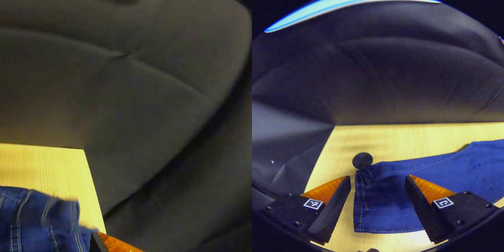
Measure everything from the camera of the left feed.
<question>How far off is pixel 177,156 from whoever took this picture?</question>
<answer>0.482 m</answer>
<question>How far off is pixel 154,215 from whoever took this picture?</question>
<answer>0.587 m</answer>
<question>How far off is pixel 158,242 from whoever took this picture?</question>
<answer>0.561 m</answer>
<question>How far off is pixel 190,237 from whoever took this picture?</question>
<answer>0.499 m</answer>
